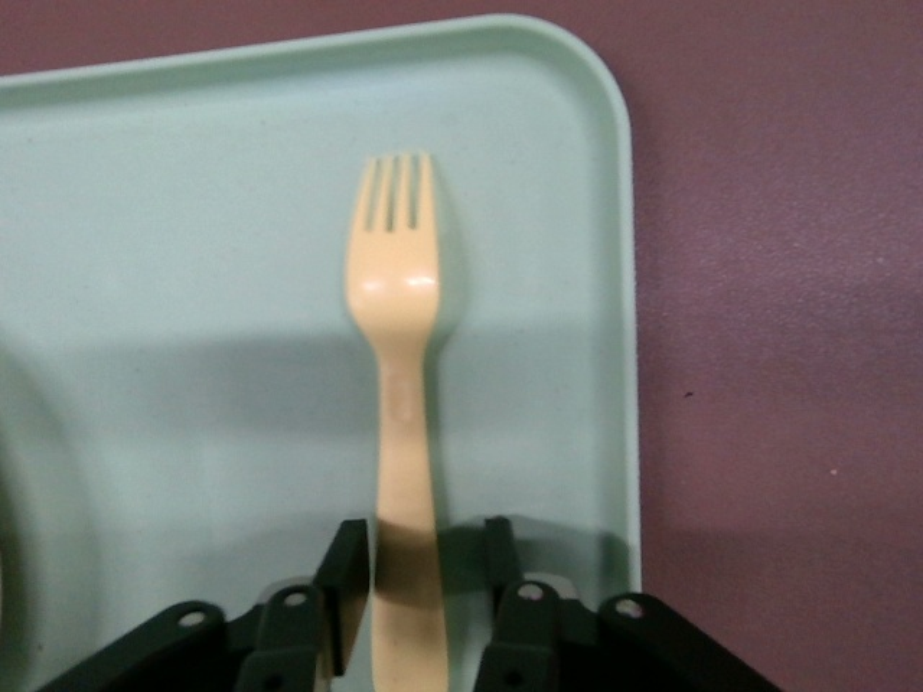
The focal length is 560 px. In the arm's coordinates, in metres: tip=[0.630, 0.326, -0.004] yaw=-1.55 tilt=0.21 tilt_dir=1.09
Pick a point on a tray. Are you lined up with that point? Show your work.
Tray: pixel (188, 368)
Going straight down, the gripper lands at: (428, 551)
Offset right in the image: about -0.073 m
Offset up in the image: about 0.054 m
Image right, in the arm's axes = (cos(yaw), sin(yaw)) = (cos(-1.55), sin(-1.55)) = (0.021, -1.000)
Image up, in the arm's axes = (-sin(yaw), cos(yaw)) = (1.000, 0.021)
Move = offset right * image right + offset up * image up = -0.073 * (0.021, -1.000) + 0.054 * (1.000, 0.021) = (0.052, 0.074) m
New position = tip + move = (0.630, 0.326) + (0.052, 0.074) = (0.682, 0.400) m
Distance to move = sqrt(0.052^2 + 0.074^2) = 0.090 m
Lined up (within 0.02 m)? 0.090 >= 0.02, so no
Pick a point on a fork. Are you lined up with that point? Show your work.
Fork: pixel (392, 258)
Going straight down, the gripper lands at: (428, 551)
Offset right in the image: about -0.004 m
Offset up in the image: about 0.083 m
Image right, in the arm's axes = (cos(yaw), sin(yaw)) = (cos(-1.55), sin(-1.55)) = (0.021, -1.000)
Image up, in the arm's axes = (-sin(yaw), cos(yaw)) = (1.000, 0.021)
Move = offset right * image right + offset up * image up = -0.004 * (0.021, -1.000) + 0.083 * (1.000, 0.021) = (0.083, 0.006) m
New position = tip + move = (0.630, 0.326) + (0.083, 0.006) = (0.713, 0.332) m
Distance to move = sqrt(0.083^2 + 0.006^2) = 0.083 m
Lined up (within 0.02 m)? 0.083 >= 0.02, so no
